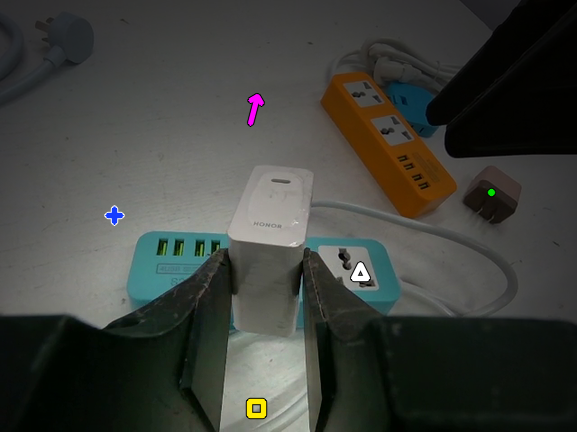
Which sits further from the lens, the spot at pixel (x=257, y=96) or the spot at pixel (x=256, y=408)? The spot at pixel (x=257, y=96).
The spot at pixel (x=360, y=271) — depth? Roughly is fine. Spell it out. Twenty-two centimetres.
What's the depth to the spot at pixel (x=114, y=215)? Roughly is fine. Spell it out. Twenty-five centimetres.
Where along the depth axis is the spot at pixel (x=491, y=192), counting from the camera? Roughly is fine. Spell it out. Thirty-three centimetres.
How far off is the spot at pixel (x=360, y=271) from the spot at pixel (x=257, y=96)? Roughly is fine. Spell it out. Twenty-one centimetres.
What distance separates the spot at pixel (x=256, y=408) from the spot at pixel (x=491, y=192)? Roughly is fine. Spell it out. Twenty-eight centimetres.
